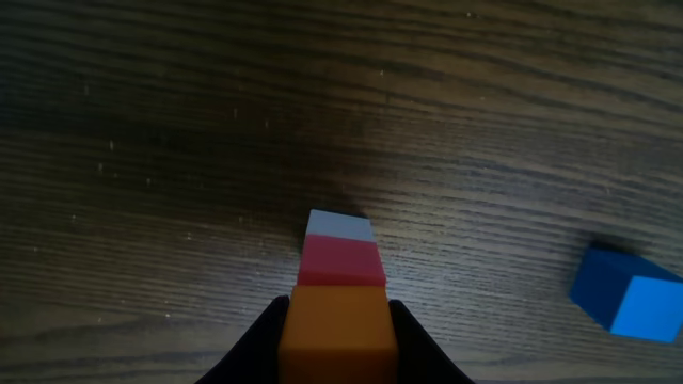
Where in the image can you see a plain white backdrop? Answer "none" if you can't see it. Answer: none
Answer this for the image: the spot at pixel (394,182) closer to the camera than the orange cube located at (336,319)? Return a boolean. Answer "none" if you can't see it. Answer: False
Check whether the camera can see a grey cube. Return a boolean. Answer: True
